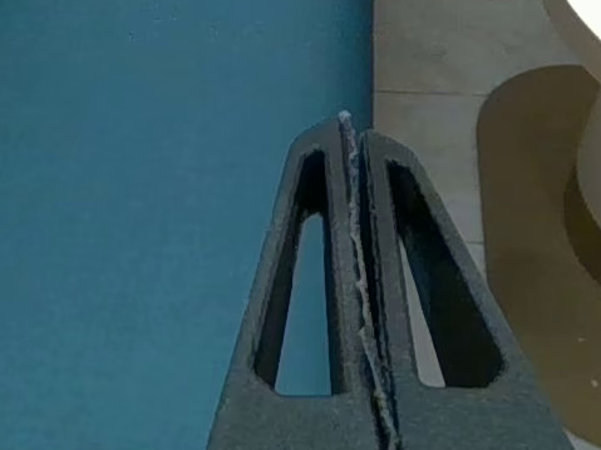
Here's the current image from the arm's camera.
The distance between the lens and the surface at x=473, y=181 is 1353 mm.
The surface at x=111, y=362 and the surface at x=217, y=124 sit about 263 mm from each other.
Along the camera's viewing axis, the surface at x=117, y=307 is 654 mm out.
Looking through the camera, the surface at x=566, y=192 is about 1281 mm away.
When the surface at x=111, y=362 and the surface at x=217, y=124 are compared by distance to the camera, the closer is the surface at x=111, y=362.
As far as I can tell, the surface at x=68, y=120 is 787 mm from the camera.
The distance between the lens and the surface at x=171, y=218 is 707 mm.
Between the surface at x=473, y=181 and the surface at x=68, y=120, the distance is 763 mm.
